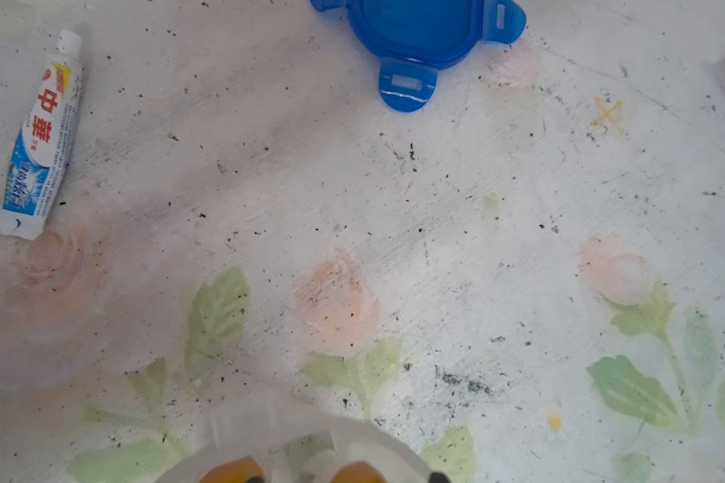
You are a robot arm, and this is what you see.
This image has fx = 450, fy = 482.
- the toothpaste tube at column 42, row 148 size along longest axis (cm): 10.5
- the toothpaste tube at column 42, row 148 z distance from camera (cm): 23.2
